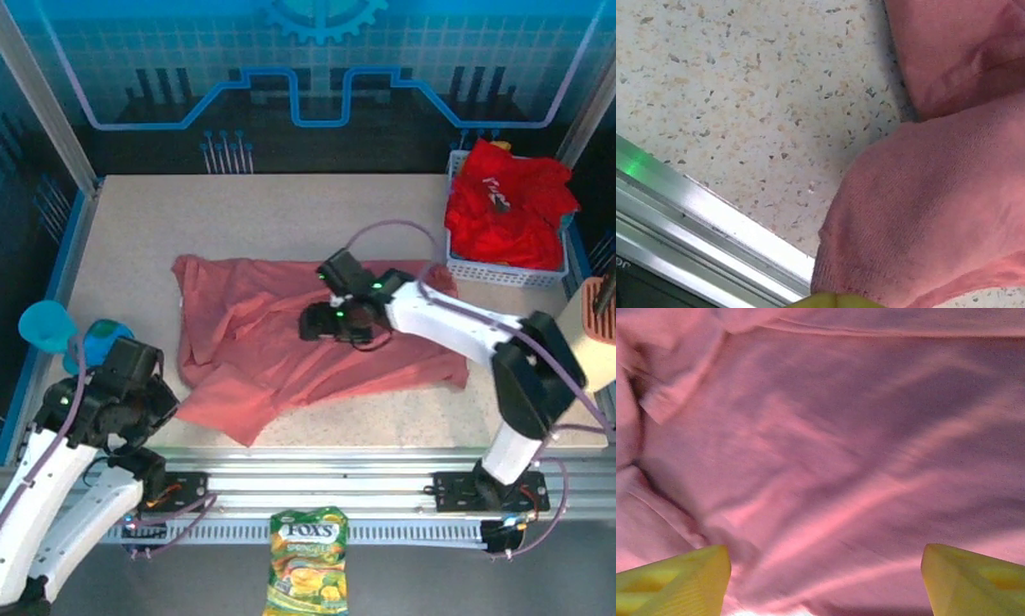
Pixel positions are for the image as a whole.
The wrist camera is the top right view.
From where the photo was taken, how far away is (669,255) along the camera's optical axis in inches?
8.13

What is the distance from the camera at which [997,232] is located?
0.162 meters

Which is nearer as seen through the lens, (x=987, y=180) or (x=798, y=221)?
(x=987, y=180)

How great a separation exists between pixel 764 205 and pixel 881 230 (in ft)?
0.292

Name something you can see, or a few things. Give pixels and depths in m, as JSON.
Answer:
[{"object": "pink t-shirt", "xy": [958, 208], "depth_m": 0.144}]

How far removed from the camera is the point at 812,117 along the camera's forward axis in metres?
0.202

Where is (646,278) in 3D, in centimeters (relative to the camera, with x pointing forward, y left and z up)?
(19.8, 8.4, -6.0)

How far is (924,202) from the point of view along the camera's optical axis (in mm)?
139

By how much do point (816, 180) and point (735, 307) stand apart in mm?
82

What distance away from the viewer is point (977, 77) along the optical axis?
199 mm

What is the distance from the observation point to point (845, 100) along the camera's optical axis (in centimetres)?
20.4

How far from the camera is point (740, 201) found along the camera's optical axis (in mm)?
204

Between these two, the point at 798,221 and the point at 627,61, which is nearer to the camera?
the point at 627,61

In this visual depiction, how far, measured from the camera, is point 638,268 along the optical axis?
7.80 inches

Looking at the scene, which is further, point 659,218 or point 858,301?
point 659,218

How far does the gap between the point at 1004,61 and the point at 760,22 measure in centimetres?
11.6

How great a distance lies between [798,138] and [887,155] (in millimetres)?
66

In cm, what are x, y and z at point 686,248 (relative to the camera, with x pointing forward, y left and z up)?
(21.4, 6.9, -4.9)
